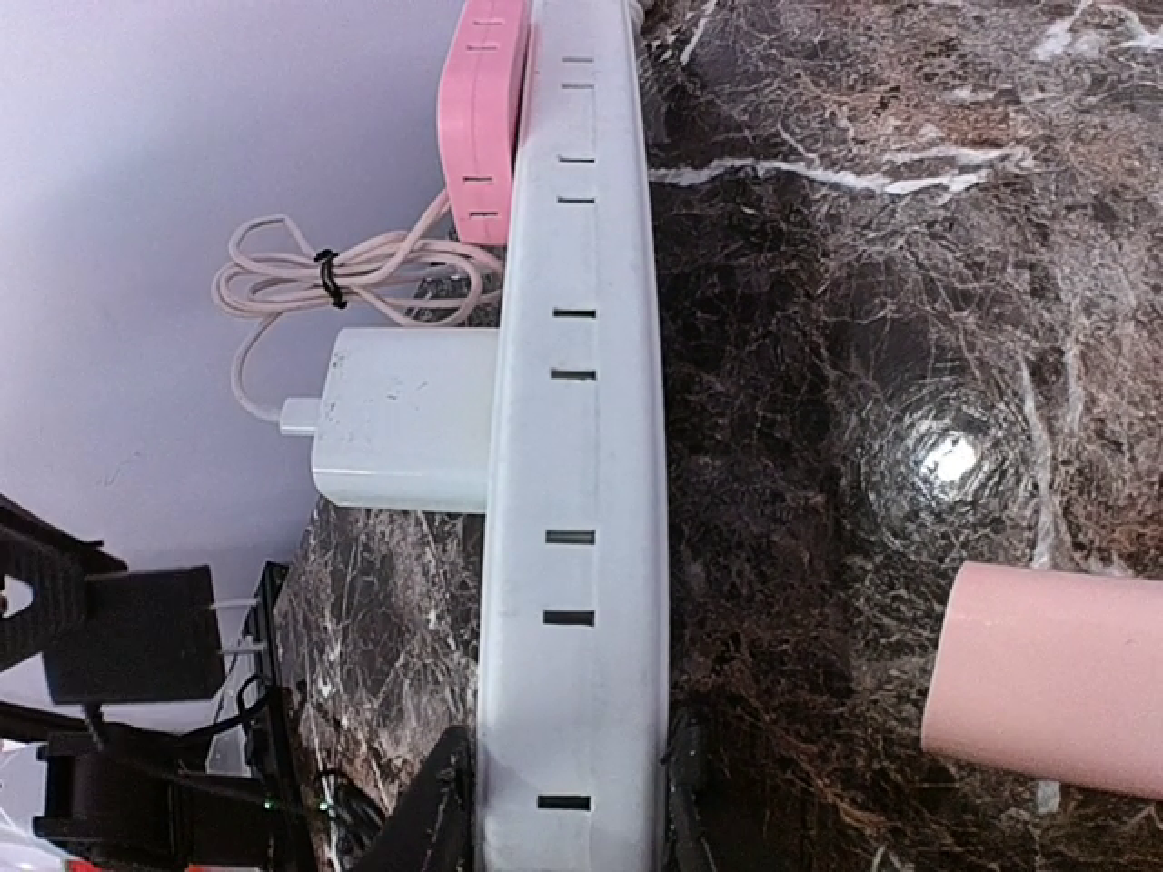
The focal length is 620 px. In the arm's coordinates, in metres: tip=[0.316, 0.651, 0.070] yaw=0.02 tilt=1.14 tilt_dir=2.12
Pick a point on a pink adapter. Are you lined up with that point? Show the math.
Pink adapter: pixel (478, 113)
Spot straight below the gripper: (567, 752)
Error right in the picture ≈ 0.007 m (measured in the arm's xy plane; from this camera angle, the point appears left of the landing spot)
Error up in the picture ≈ 0.127 m
Picture right, in the arm's axes = (cos(yaw), sin(yaw)) = (cos(0.02), sin(0.02)) = (1.000, 0.020)
Picture up, in the arm's axes = (-sin(yaw), cos(yaw)) = (-0.020, 1.000)
Move = error right × picture right + error up × picture up = 0.007 × (1.000, 0.020) + 0.127 × (-0.020, 1.000) = (0.004, 0.127) m
Target = tip + move = (0.316, 0.651) + (0.004, 0.127) = (0.320, 0.778) m
Distance to move = √(0.004² + 0.127²) = 0.127 m
Lined up (within 0.02 m)? 0.127 ≥ 0.02, so no
